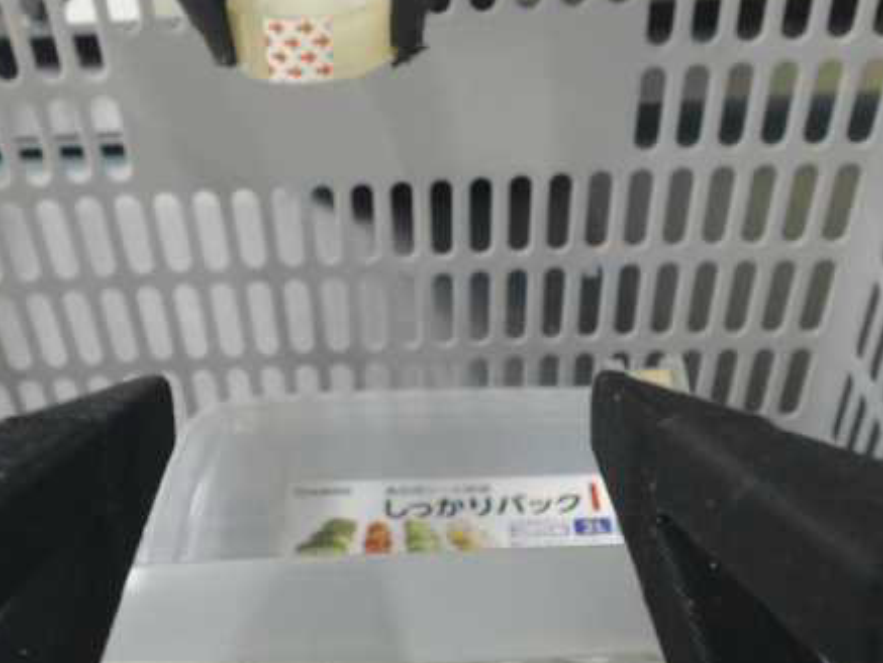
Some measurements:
Q1. Estimate how far from the lens the printed label at (300, 43) is. In m, please. Roughly is fine. Number only.
A1. 0.23

Q2. Looking at the printed label at (300, 43), how wide is it in m? Roughly is fine. Number only.
A2. 0.01

